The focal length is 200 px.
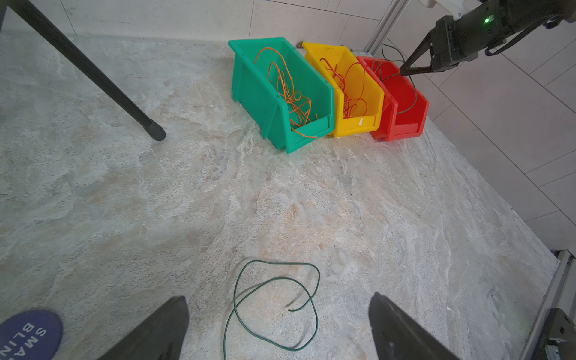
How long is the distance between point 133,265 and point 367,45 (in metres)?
0.849

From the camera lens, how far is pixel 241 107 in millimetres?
361

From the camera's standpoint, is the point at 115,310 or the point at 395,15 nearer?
the point at 115,310

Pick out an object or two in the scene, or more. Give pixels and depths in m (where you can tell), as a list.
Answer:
- loose dark cable [281, 267]
- green bin [258, 93]: 0.309 m

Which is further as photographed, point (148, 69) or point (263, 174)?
point (148, 69)

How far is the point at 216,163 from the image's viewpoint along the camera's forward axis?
291 mm

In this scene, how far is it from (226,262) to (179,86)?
28.4 cm

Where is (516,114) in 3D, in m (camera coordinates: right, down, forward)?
(0.556, -0.164, 0.474)

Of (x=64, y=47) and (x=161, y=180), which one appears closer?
(x=64, y=47)

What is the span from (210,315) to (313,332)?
0.114 m

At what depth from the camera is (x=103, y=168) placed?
240mm

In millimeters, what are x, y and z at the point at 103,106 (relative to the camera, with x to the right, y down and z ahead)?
(-245, -107, 279)

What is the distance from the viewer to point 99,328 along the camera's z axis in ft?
0.576

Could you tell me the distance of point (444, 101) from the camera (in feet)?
1.886

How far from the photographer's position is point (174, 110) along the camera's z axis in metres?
0.314

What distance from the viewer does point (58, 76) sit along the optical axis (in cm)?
27.9

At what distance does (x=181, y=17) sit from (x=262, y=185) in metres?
0.371

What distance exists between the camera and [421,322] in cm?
27.3
